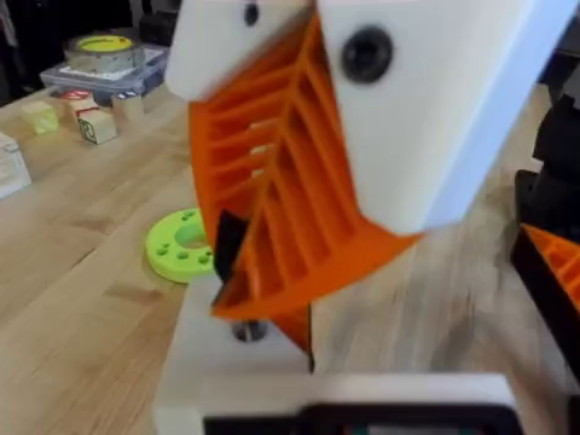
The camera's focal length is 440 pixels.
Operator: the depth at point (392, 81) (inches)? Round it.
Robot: 4 in.
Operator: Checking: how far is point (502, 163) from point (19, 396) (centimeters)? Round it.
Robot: Roughly 57 cm in a straight line.
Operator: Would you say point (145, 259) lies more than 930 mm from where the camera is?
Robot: Nope.
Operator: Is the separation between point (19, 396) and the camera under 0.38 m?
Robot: Yep.
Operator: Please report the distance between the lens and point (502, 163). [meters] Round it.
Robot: Somewhere near 0.58 m.
